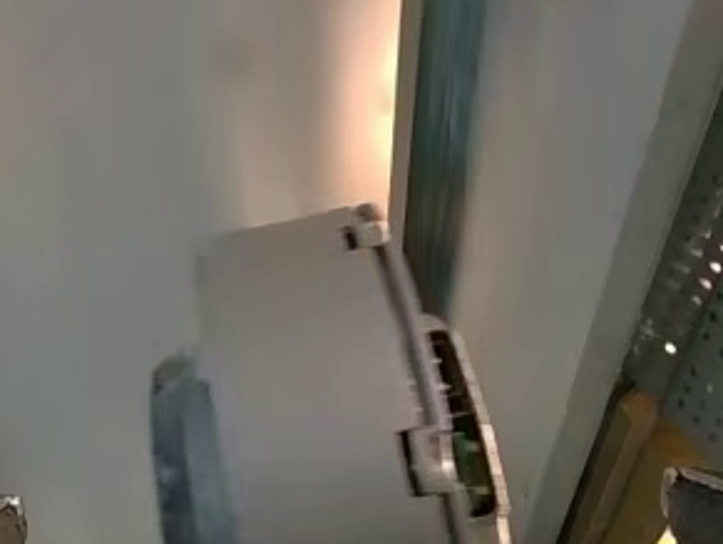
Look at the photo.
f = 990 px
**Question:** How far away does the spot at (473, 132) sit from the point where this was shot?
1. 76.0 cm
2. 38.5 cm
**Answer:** 1

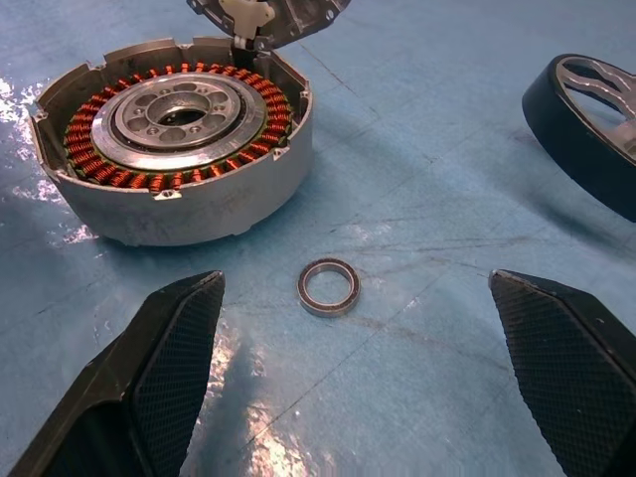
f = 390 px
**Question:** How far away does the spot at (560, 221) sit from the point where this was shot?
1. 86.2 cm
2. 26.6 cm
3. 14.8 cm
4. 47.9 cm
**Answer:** 3

